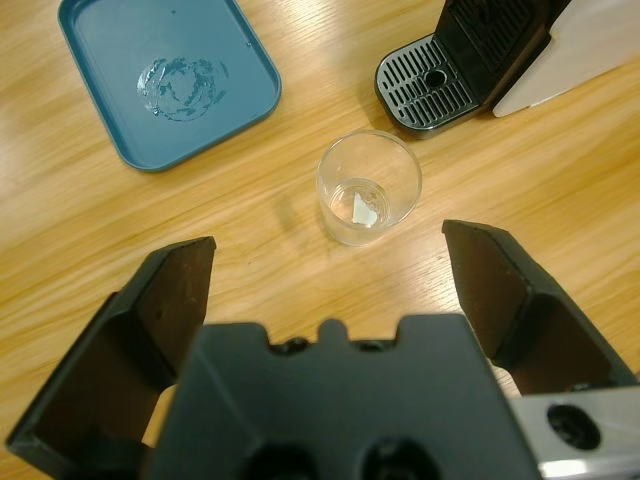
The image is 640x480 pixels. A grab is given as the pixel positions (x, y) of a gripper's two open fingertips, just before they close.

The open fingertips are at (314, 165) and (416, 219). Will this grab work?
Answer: Yes

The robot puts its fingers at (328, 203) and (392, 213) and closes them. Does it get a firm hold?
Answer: No

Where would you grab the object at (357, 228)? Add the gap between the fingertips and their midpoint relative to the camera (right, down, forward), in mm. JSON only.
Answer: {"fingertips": [[311, 168], [422, 209]], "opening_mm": 90, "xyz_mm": [30, -54, 227]}

